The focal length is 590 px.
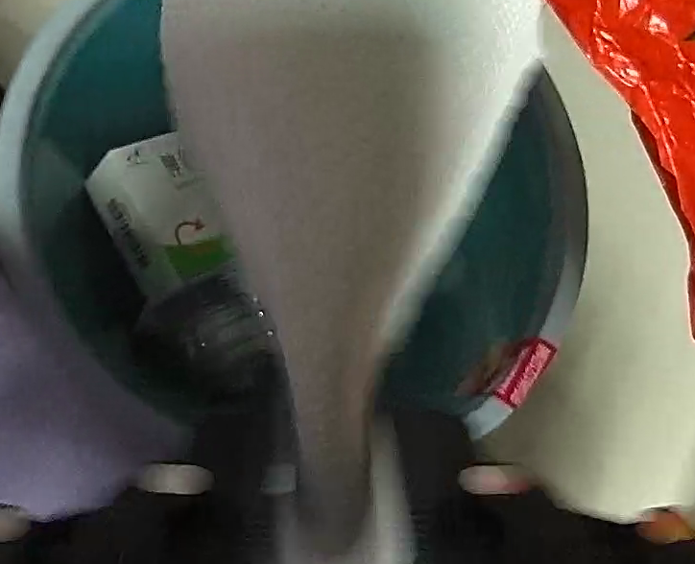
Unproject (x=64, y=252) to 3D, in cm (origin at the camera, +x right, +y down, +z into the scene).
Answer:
(-11.7, -1.0, 22.5)

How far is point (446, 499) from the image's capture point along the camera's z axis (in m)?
0.079

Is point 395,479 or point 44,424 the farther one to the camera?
point 44,424

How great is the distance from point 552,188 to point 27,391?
0.213 meters

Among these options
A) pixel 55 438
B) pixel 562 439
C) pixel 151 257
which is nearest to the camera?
pixel 55 438

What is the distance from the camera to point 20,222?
0.560 feet

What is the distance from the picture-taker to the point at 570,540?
0.069 meters

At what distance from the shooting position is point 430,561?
0.236ft

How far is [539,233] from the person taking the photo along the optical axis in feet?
0.816

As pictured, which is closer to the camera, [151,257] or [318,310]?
[318,310]

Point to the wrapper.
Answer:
(681,13)

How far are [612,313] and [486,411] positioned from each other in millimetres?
611

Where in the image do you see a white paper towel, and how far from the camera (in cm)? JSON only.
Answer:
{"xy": [345, 100], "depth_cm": 8.3}

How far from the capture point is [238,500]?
76mm

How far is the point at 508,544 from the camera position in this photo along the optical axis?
0.225 feet

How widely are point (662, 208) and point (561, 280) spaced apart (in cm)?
69.5

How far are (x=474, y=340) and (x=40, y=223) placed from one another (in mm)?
191

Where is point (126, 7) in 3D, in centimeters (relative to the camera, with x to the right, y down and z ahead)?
(-9.1, -11.1, 21.0)

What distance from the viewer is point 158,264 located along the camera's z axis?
0.260 meters

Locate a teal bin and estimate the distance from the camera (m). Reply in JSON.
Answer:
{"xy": [28, 138], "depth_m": 0.180}
